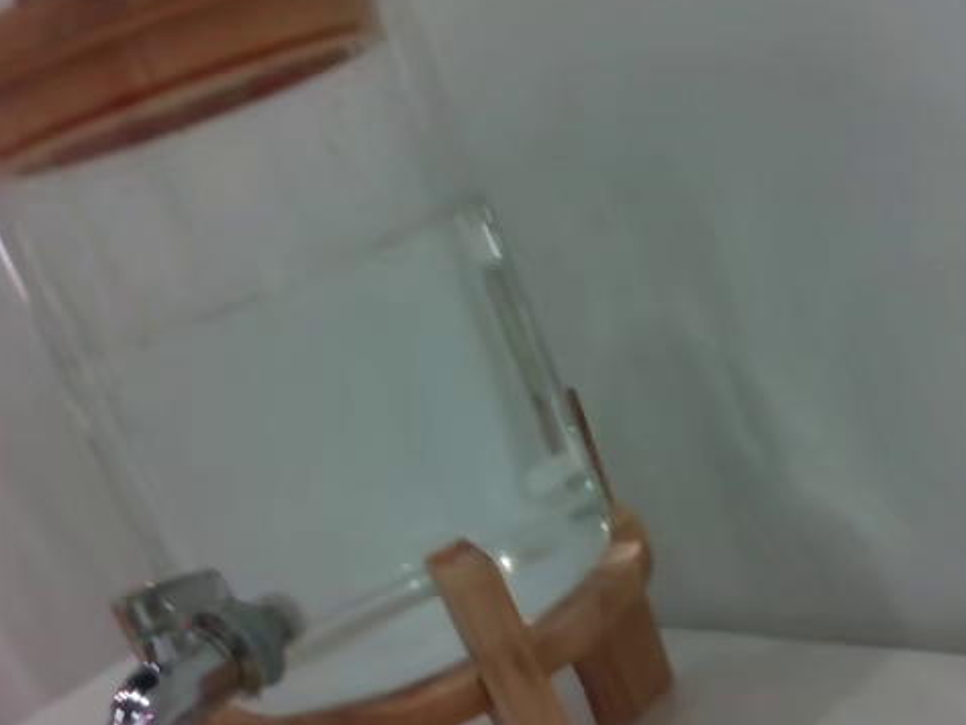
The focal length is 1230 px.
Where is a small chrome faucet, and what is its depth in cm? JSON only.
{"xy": [209, 646], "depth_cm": 37.5}
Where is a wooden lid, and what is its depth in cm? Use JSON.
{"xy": [115, 60], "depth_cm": 32.6}
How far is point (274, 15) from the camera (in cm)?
33.9
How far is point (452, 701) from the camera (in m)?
0.373
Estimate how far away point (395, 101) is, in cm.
37.1
